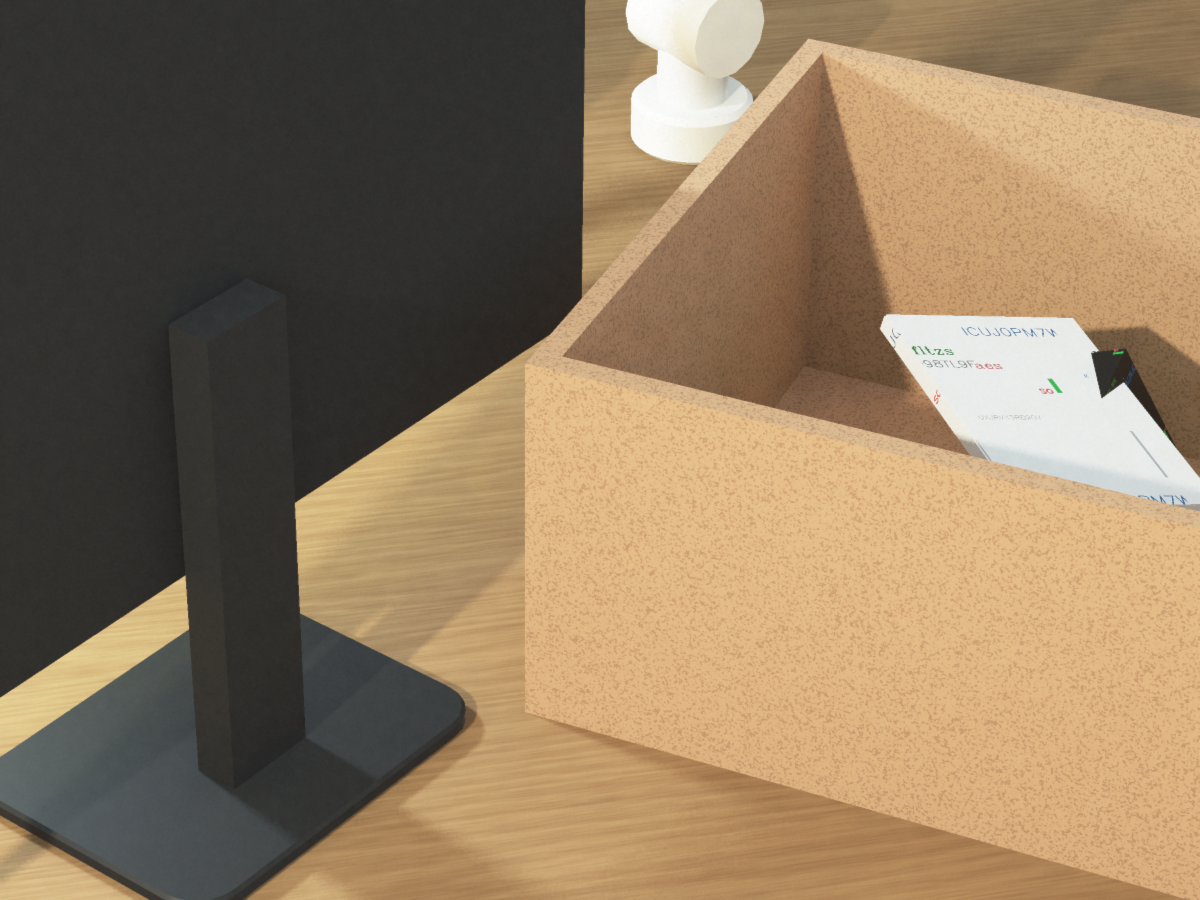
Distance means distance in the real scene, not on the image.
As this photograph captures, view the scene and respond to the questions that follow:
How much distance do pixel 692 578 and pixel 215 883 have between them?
11.16 inches

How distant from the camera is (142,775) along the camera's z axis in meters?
1.727

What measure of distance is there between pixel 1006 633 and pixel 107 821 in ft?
1.520

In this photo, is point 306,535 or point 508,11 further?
point 306,535

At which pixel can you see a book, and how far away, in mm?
(1040, 403), 1792 mm

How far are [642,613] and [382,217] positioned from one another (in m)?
0.243

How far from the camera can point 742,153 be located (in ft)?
6.129

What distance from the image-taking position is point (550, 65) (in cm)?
176.9

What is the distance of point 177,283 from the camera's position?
5.182 ft

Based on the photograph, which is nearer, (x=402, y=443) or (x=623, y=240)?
(x=402, y=443)

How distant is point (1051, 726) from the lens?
1651 millimetres

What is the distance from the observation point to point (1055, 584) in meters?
1.607

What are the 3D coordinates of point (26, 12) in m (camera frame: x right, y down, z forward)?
(-0.246, -0.187, 1.432)

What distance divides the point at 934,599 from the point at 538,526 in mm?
214

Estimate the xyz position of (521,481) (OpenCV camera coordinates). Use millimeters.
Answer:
(-46, 19, 1976)

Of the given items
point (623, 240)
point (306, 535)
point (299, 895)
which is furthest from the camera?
point (623, 240)

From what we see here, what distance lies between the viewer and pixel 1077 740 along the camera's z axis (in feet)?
5.410

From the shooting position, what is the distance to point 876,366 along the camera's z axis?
2060 mm
